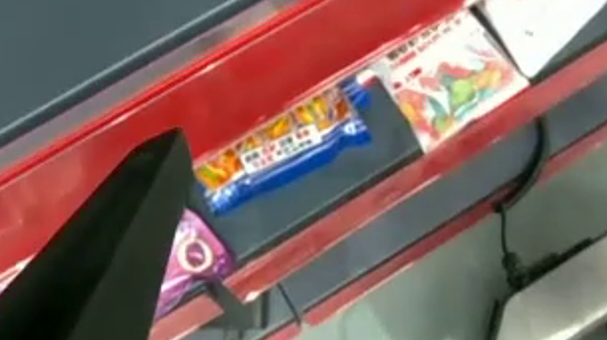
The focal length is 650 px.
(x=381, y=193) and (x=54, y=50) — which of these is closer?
(x=54, y=50)

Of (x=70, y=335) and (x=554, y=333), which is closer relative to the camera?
(x=70, y=335)

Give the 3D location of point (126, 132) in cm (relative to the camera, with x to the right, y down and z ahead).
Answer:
(-5.9, -1.3, 23.2)

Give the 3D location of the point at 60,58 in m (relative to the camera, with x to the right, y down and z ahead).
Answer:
(-0.079, -0.037, 0.229)

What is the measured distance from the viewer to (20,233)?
0.24 m

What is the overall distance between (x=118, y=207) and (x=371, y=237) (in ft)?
3.07

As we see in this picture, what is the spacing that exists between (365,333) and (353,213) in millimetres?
505

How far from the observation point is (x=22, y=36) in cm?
23.3

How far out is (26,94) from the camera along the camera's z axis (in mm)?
227

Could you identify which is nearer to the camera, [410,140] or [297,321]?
[410,140]

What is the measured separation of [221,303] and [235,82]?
447 millimetres

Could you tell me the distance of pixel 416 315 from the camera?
1088mm

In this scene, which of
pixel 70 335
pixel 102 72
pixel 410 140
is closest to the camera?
pixel 70 335

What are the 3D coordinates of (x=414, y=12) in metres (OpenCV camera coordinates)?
(0.043, -0.059, 0.245)

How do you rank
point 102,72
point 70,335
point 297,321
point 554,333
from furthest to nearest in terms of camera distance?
1. point 297,321
2. point 554,333
3. point 102,72
4. point 70,335

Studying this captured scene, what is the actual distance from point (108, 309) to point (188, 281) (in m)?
0.54

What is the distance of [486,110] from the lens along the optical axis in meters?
0.63

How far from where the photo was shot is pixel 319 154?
0.62 meters

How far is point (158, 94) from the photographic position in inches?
8.95

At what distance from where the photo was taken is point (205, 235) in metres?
0.62

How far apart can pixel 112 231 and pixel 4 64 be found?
0.496 feet

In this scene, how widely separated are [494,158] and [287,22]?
0.86 m

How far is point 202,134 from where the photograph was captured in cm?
24.3
